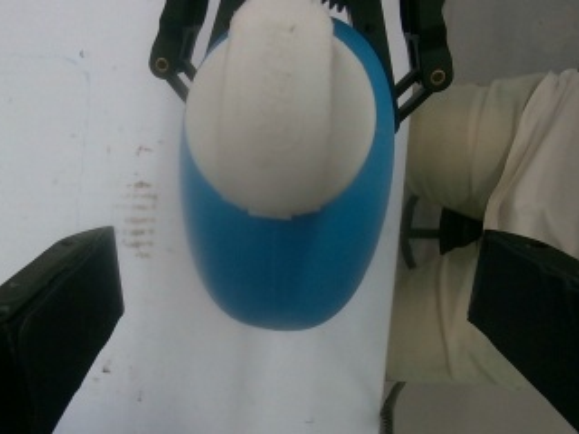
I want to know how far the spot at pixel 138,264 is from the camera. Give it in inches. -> 14.3 in
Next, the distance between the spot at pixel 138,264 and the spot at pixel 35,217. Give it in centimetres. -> 11.5 cm
